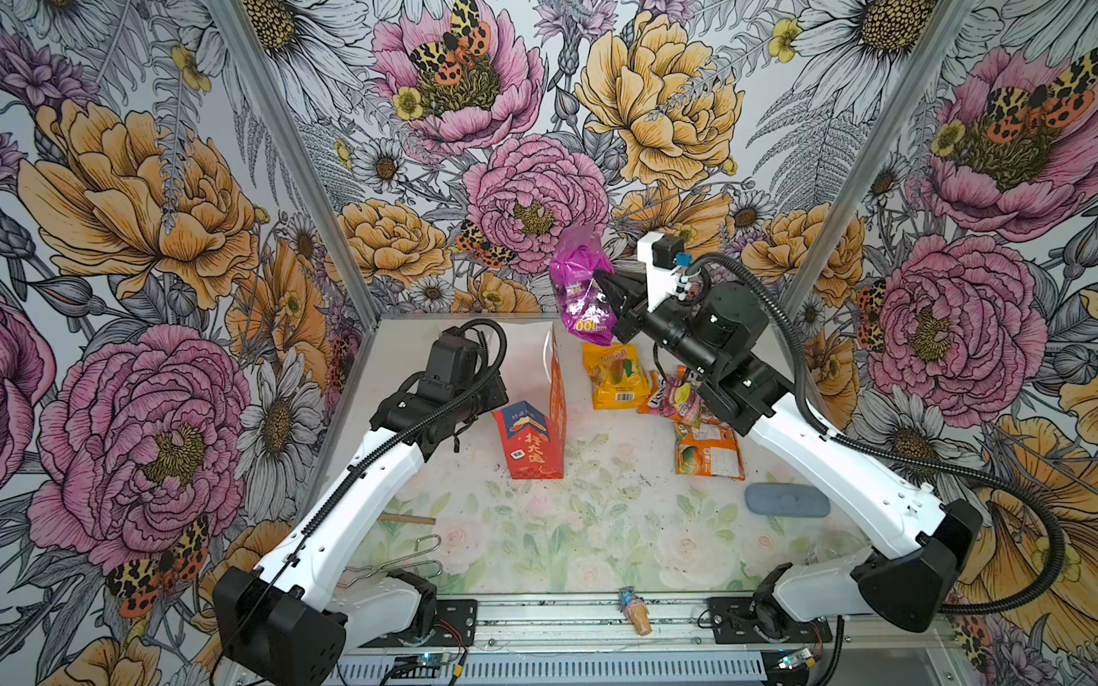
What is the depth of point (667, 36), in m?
0.78
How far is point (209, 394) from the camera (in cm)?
69.9
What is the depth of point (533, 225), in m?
1.06
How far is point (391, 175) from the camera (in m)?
0.96
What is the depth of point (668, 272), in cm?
50.8
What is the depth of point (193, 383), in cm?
66.9
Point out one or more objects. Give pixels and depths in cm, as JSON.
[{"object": "wooden toy mallet", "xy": [386, 517], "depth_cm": 87.1}, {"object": "small ice cream toy", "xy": [636, 610], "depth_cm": 74.2}, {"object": "metal wire tongs", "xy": [385, 566], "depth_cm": 81.4}, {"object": "grey blue oval pad", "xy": [755, 495], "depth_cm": 89.6}]
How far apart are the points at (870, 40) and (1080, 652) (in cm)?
98.4
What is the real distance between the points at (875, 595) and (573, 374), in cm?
75.0
